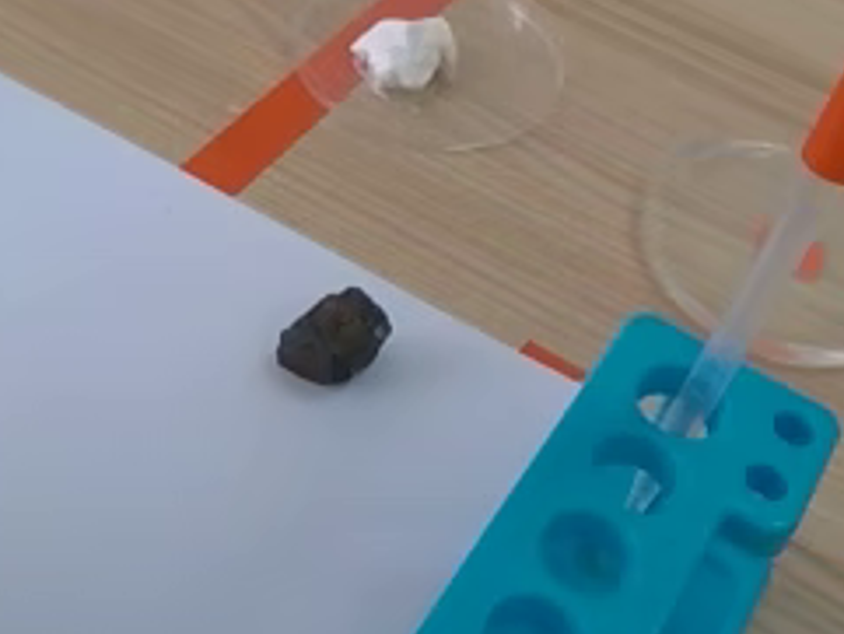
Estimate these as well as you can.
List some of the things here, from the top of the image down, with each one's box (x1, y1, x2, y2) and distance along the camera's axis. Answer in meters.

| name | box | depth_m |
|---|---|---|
| white eraser | [350, 18, 455, 95] | 0.444 |
| dark rock | [277, 287, 392, 385] | 0.353 |

